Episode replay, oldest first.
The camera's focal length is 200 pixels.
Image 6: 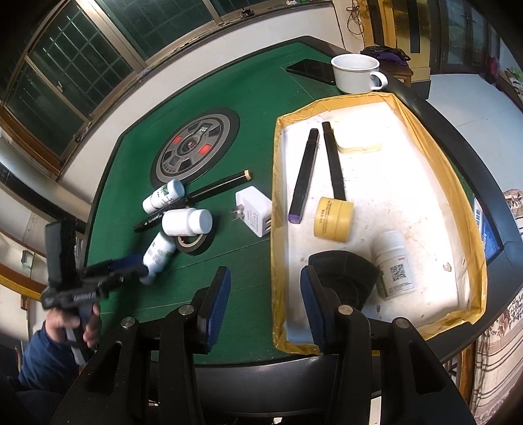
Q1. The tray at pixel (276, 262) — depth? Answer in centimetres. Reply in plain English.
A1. I'd estimate 17.7 centimetres.

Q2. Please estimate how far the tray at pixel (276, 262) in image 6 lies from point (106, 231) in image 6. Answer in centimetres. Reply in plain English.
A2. 46.1 centimetres or so.

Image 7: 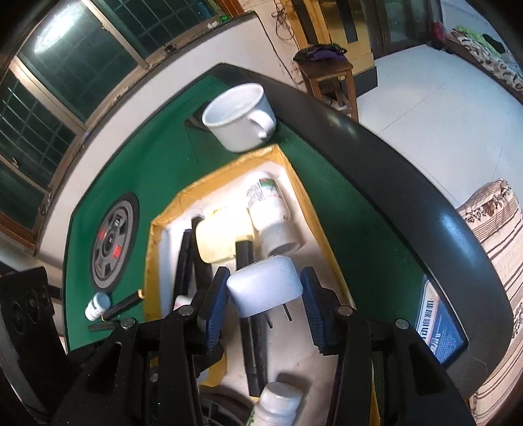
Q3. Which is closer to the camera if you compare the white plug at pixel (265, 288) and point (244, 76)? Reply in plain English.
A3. The white plug at pixel (265, 288), by the look of it.

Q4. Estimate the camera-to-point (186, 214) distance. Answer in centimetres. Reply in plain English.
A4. I'd say 23.2 centimetres.

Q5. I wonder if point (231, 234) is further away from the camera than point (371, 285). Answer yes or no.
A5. yes

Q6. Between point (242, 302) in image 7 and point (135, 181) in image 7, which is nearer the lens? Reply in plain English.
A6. The closer one is point (242, 302) in image 7.

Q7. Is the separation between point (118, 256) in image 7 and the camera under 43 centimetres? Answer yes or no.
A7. yes

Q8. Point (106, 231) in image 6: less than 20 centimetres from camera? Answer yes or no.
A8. no

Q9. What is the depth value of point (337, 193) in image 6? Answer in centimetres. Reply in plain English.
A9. It's roughly 20.9 centimetres from the lens.

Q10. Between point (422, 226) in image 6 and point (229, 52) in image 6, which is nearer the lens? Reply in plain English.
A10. Point (422, 226) in image 6 is in front.

